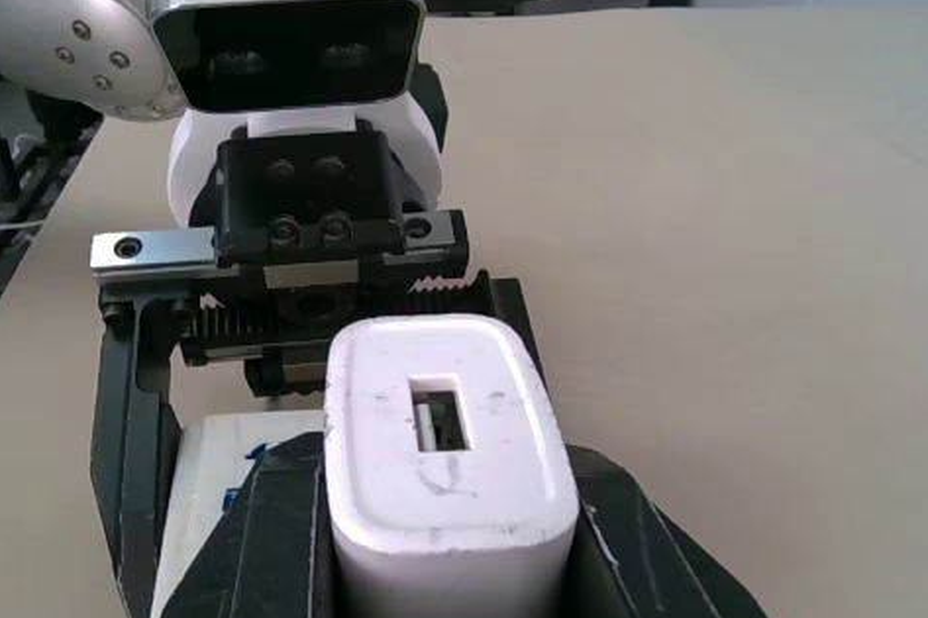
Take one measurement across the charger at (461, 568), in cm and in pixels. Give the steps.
Physical span ≈ 2.0 cm
Edges: (343, 573), (566, 565)
Apparent span = √((566 - 343)² + (573 - 565)²) = 223 px
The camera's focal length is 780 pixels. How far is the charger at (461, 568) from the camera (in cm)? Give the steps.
Depth = focal length × physical span / apparent span = 780 × 2.0 / 223 = 7.0 cm
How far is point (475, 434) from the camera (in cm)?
7.7
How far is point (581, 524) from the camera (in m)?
0.07
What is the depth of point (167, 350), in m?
0.16
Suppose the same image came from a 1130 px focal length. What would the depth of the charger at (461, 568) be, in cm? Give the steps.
Depth = focal length × physical span / apparent span = 1130 × 2.0 / 223 = 10.1 cm
